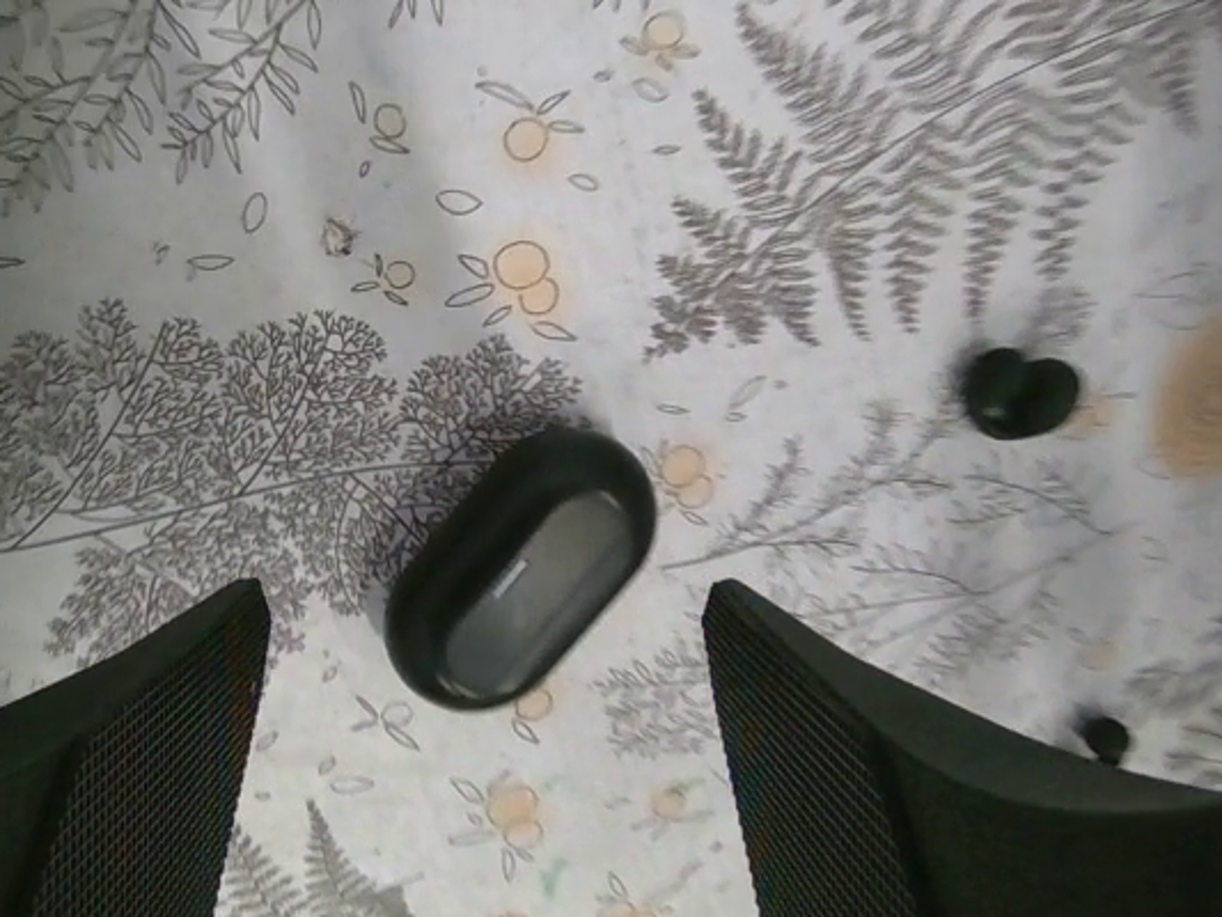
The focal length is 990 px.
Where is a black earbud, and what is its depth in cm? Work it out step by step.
Location: (1023, 390)
Endpoints: (961, 394), (1078, 394)
Span in pixels = 1078 − 961 = 117 px
Real span ≈ 2.6 cm
Distance = focal length × real span / span in pixels = 990 × 2.6 / 117 = 22.0 cm
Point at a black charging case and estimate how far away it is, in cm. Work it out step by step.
Location: (523, 567)
Endpoints: (413, 688), (627, 449)
Span in pixels = √((627 − 413)² + (688 − 449)²) = 321 px
Real span ≈ 6.6 cm
Distance = focal length × real span / span in pixels = 990 × 6.6 / 321 = 20.4 cm
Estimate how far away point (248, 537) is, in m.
0.204
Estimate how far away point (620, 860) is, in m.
0.259
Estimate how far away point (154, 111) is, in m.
0.173
